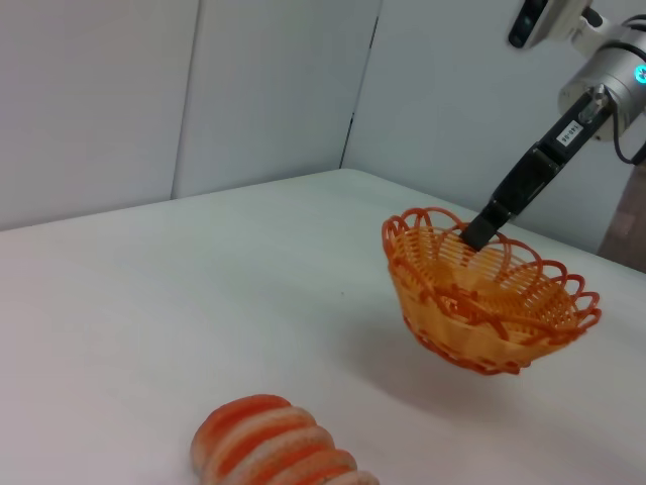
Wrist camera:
deeper of pixel <120, 450> and pixel <34, 299>: Pixel <34, 299>.
pixel <134, 70> z-depth: 50.0 cm.
measured distance pixel <34, 299> to pixel <114, 303>: 4.6 cm.
